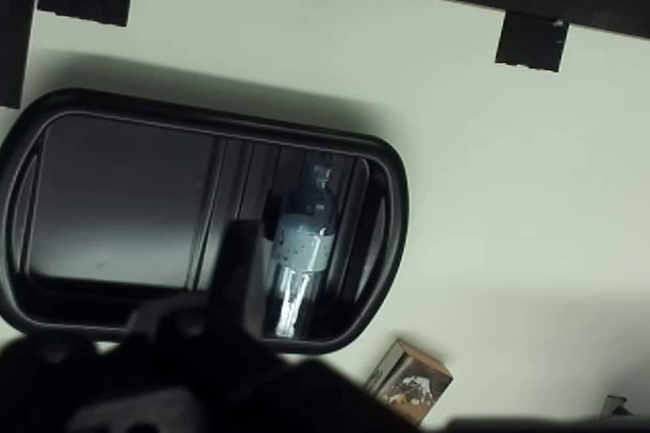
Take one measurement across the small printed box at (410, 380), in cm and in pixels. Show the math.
Actual span ≈ 4.8 cm
Edges: (381, 359), (438, 400)
Span in pixels = √((438 − 381)² + (400 − 359)²) = 70 px
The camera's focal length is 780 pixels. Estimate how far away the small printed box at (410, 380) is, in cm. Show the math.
Depth = focal length × actual span ÷ span in pixels = 780 × 4.8 ÷ 70 = 53.5 cm
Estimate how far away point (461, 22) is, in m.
0.503
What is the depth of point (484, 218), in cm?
55.4
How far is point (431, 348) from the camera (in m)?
0.573
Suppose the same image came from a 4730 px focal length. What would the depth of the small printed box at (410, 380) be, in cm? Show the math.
Depth = focal length × actual span ÷ span in pixels = 4730 × 4.8 ÷ 70 = 324.3 cm
